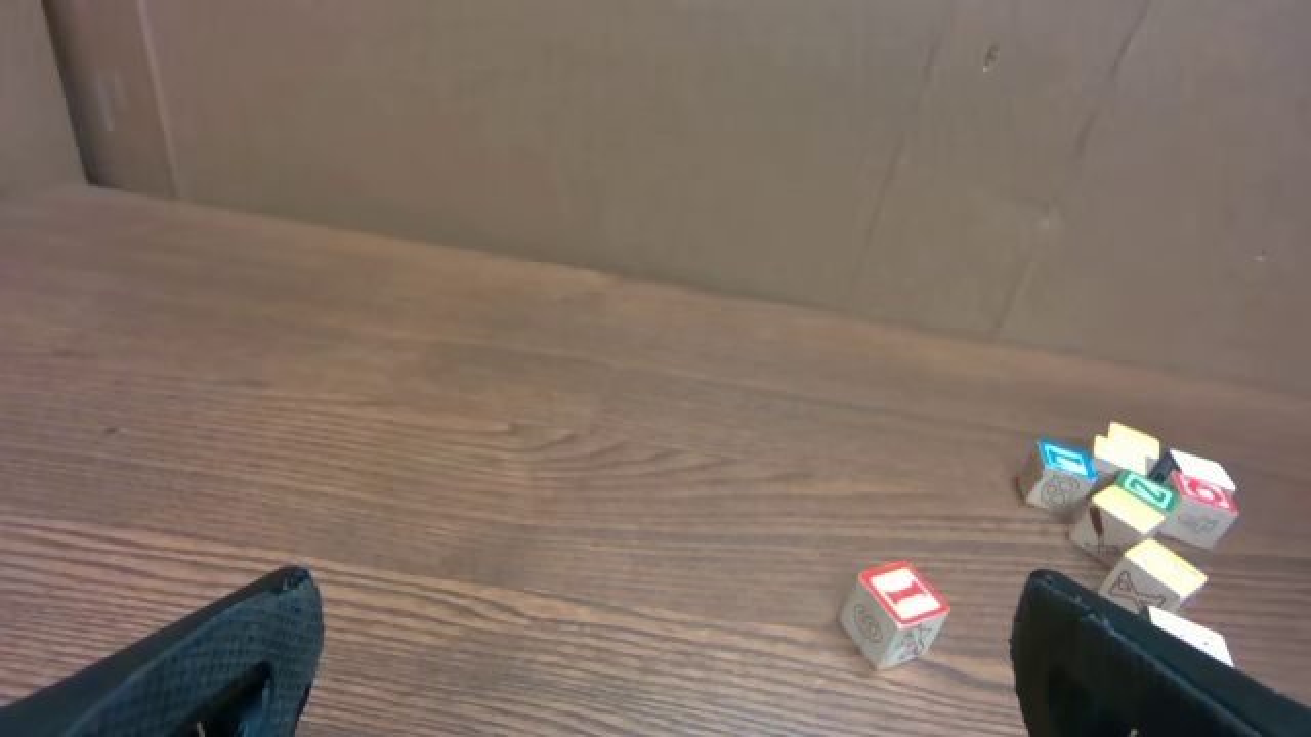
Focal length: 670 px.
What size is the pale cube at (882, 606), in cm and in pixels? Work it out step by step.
Actual size ≈ 4.4 cm
Edge pixels: (858, 582), (926, 650)
Size in pixels = √((926 - 858)² + (650 - 582)²) = 96 px
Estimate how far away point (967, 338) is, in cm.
62.3
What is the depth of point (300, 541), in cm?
29.9
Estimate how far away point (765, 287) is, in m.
0.62
